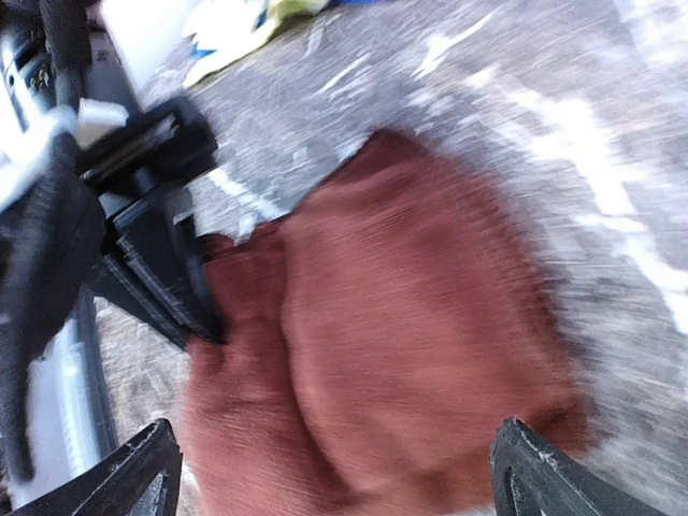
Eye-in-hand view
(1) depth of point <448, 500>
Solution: 4 inches.
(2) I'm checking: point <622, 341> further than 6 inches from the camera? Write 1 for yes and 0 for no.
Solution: 0
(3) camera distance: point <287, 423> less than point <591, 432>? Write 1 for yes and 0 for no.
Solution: 0
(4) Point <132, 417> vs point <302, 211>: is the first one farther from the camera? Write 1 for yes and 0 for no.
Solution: 1
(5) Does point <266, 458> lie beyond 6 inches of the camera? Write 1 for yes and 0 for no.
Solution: 0
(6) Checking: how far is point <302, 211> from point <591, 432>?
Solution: 7 inches.
